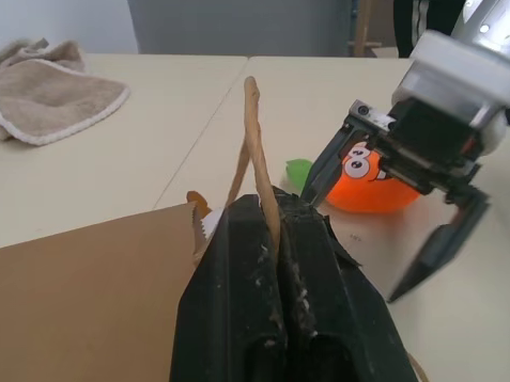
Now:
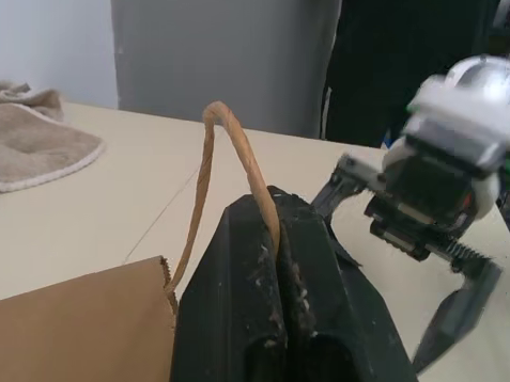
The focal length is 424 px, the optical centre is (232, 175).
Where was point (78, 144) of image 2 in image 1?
[103, 92]
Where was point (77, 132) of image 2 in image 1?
[100, 80]
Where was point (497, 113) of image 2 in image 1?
moved
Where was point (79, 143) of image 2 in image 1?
[104, 91]
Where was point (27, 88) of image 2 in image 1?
[45, 43]
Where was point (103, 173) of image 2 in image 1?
[130, 117]
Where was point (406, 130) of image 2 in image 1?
moved
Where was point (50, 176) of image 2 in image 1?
[80, 126]
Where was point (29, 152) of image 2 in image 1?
[57, 105]
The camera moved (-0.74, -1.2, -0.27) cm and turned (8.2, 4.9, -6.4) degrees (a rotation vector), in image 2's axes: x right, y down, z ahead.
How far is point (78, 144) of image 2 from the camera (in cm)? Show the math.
Same point in image 1: (103, 92)
Lens distortion: small
Corrected for the turn = (103, 92) rotated by (-8.2, -4.9, 6.4) degrees = (72, 136)
Shift in y = 136 - 144 = -8 px, too small to triangulate
Depth ≈ 58.6 cm
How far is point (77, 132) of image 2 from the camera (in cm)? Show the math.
Same point in image 1: (100, 80)
Lens distortion: small
Corrected for the turn = (100, 80) rotated by (-8.2, -4.9, 6.4) degrees = (71, 124)
Shift in y = 124 - 132 = -8 px, too small to triangulate
Depth ≈ 60.5 cm
